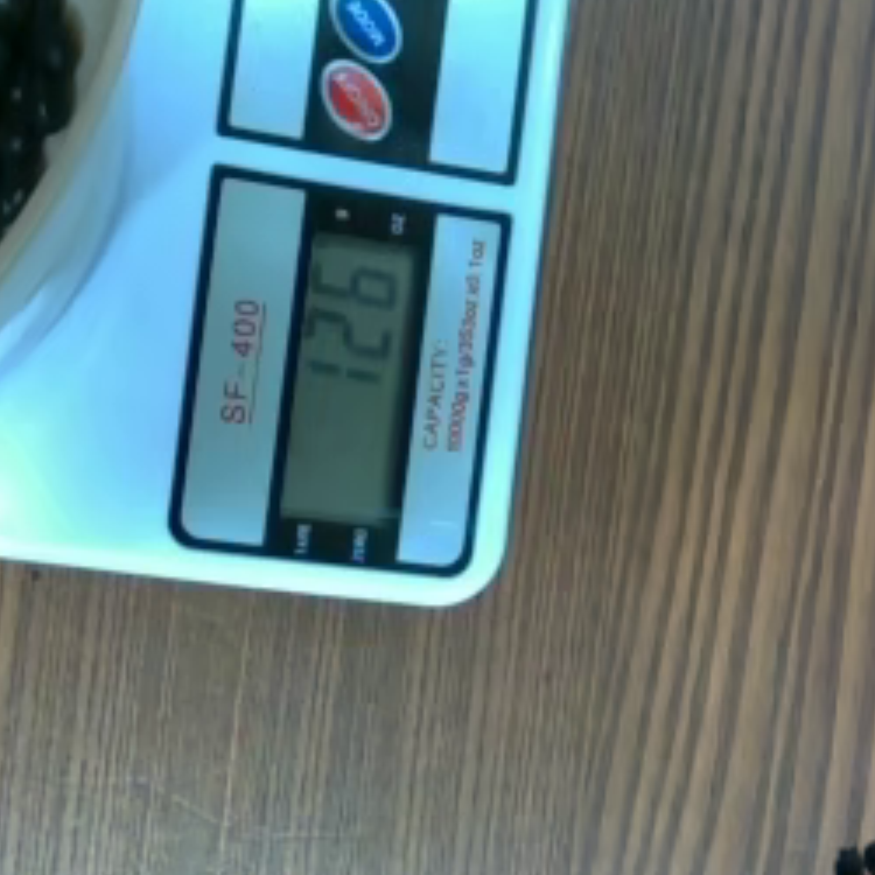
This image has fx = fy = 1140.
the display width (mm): 20
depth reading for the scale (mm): 202
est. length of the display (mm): 52
